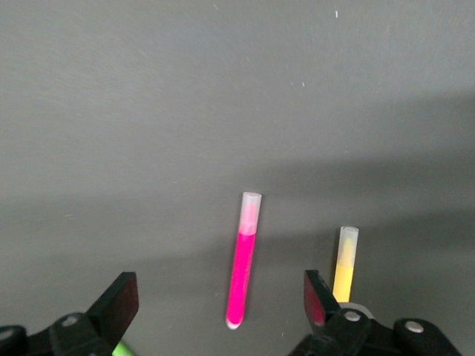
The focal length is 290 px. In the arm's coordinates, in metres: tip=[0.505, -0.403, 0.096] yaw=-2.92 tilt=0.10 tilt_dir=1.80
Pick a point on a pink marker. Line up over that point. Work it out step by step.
Pink marker: pixel (244, 271)
Spot straight below the gripper: (228, 228)
Offset right in the image ≈ 0.014 m
Offset up in the image ≈ -0.040 m
Image right, in the arm's axes = (cos(yaw), sin(yaw)) = (cos(-2.92), sin(-2.92)) = (-0.976, -0.220)
Image up, in the arm's axes = (-sin(yaw), cos(yaw)) = (0.220, -0.976)
Move = offset right × image right + offset up × image up = 0.014 × (-0.976, -0.220) + (-0.040) × (0.220, -0.976) = (-0.022, 0.036) m
Goal = tip + move = (0.505, -0.403) + (-0.022, 0.036) = (0.483, -0.367) m
Length of the move = √((-0.022)² + 0.036²) = 0.042 m
Lined up before the move (within 0.02 m)? 0.042 ≥ 0.02, so no
